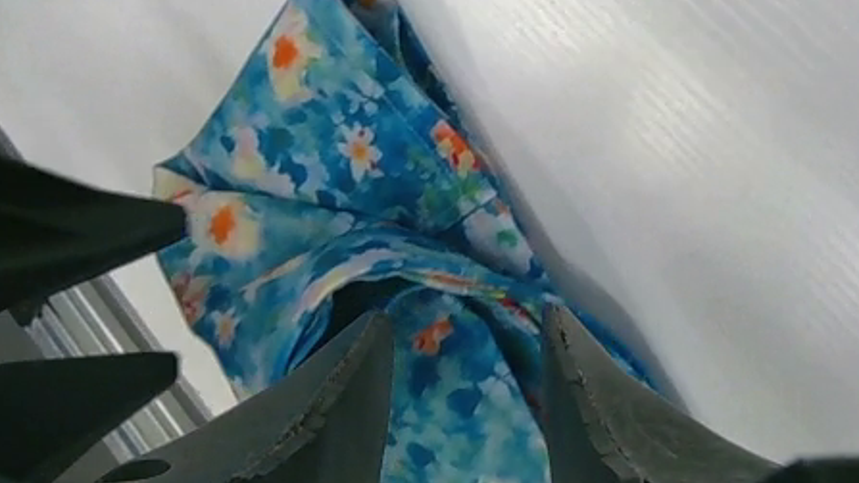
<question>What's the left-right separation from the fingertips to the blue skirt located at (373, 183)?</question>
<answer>Left: 0.037 m.</answer>
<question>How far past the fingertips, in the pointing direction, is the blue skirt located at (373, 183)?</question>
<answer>0.109 m.</answer>
